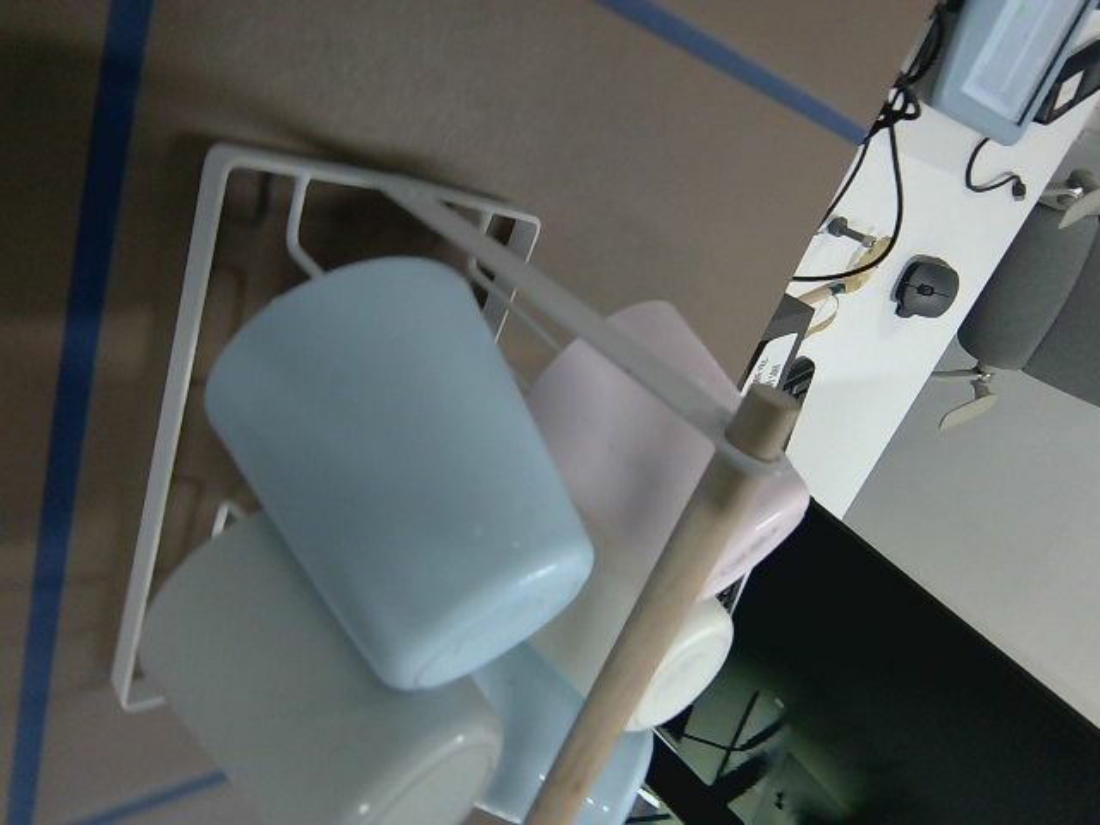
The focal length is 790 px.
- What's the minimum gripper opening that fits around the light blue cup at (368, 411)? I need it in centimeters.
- 6.5 cm
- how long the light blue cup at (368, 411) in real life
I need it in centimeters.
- 9.9 cm
